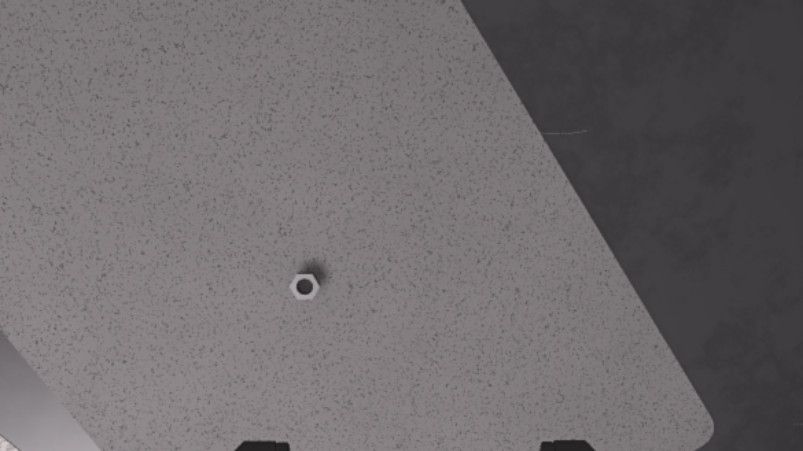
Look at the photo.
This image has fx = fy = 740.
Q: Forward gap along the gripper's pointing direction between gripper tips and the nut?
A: 8.2 inches
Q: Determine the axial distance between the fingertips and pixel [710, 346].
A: 8.2 inches
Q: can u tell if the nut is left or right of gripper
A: left
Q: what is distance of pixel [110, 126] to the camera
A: 13.7 inches
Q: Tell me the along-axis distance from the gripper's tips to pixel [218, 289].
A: 8.3 inches
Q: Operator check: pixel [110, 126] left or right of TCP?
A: left
